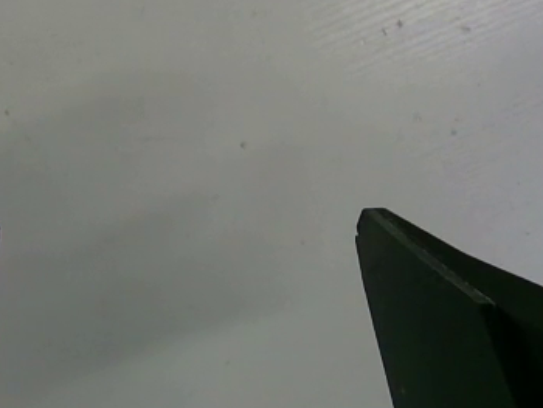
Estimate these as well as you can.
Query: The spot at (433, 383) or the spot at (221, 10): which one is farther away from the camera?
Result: the spot at (221, 10)
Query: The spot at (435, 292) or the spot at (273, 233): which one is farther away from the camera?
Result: the spot at (273, 233)
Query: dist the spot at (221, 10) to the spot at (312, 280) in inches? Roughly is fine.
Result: roughly 6 in
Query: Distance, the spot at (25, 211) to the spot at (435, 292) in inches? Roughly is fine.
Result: roughly 10 in
